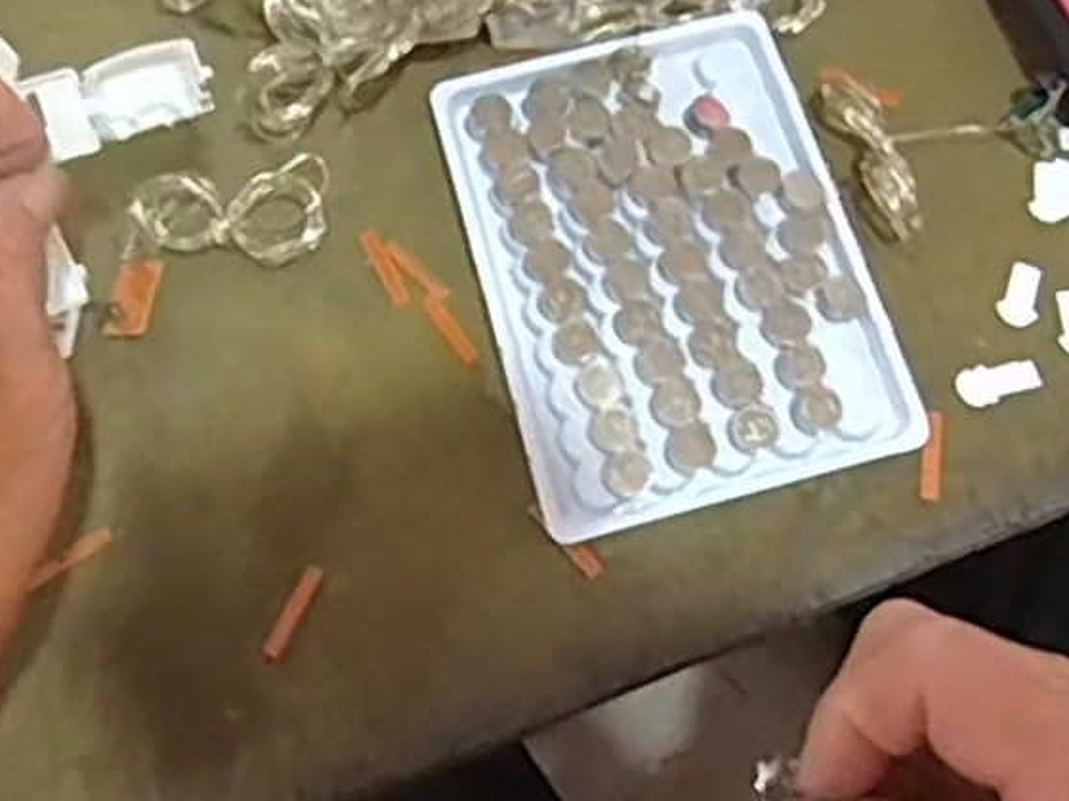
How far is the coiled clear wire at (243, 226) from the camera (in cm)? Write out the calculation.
Endpoints: (109, 290), (327, 186)
Real span ≈ 6.2 cm
Span in the image = sqrt((327 - 109)^2 + (290 - 186)^2) = 242 px
Focal length ≈ 1350 px
Distance = focal length * real span / span in the image = 1350 * 6.2 / 242 = 34.6 cm
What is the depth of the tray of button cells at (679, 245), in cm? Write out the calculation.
Endpoints: (617, 37), (744, 498)
Real span ≈ 12.1 cm
Span in the image = sqrt((744 - 617)^2 + (498 - 37)^2) = 478 px
Distance = focal length * real span / span in the image = 1350 * 12.1 / 478 = 34.2 cm
